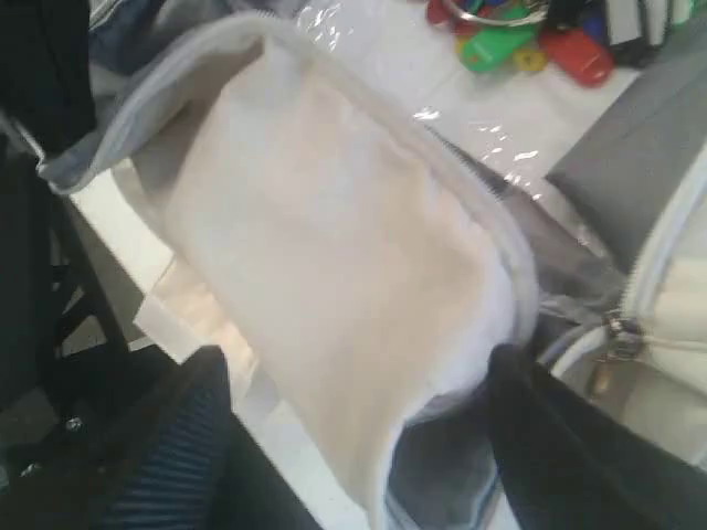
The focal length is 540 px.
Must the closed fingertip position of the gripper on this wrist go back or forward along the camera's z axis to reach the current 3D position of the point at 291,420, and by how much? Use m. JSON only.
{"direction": "forward", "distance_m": 0.220}

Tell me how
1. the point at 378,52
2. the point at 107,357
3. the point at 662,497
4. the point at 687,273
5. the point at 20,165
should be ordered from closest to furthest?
1. the point at 662,497
2. the point at 687,273
3. the point at 378,52
4. the point at 20,165
5. the point at 107,357

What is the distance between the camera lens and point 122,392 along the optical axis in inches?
20.29

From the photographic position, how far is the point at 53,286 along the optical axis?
508 mm

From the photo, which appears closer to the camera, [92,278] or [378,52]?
[378,52]

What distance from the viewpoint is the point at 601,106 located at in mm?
295

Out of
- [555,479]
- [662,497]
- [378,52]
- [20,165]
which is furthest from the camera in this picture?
[20,165]

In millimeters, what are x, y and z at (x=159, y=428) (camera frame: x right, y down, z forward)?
(-29, 29, 84)

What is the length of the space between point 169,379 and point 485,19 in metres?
0.284

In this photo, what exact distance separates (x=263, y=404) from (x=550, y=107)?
0.249 metres

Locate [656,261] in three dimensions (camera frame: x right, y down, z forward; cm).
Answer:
(10.0, 0.6, 17.9)

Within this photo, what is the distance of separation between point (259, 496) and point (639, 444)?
319 millimetres

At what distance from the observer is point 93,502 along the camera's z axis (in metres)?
0.065

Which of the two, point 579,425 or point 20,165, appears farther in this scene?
point 20,165

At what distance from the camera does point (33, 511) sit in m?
0.062

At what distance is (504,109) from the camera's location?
32.1cm

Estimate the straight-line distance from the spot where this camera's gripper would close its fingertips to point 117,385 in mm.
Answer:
470

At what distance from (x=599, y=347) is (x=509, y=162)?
0.164 metres

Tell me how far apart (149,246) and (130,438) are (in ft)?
1.060

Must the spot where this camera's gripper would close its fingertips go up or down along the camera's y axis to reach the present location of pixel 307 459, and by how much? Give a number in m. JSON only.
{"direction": "down", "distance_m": 0.098}

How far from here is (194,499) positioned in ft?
0.325

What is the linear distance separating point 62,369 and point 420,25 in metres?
0.443

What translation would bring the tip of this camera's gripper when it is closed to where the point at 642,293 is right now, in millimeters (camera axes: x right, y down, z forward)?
(94, -17, 60)

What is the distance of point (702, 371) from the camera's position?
0.532 feet

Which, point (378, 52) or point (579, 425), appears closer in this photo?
point (579, 425)

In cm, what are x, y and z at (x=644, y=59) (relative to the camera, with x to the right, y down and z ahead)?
(15.8, -9.9, 29.6)

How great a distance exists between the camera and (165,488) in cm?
8.5
